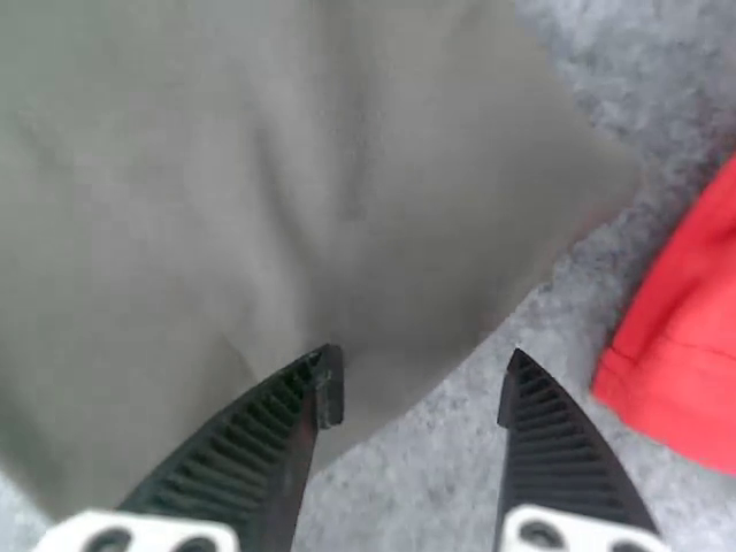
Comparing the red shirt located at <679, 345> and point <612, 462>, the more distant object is the red shirt located at <679, 345>.
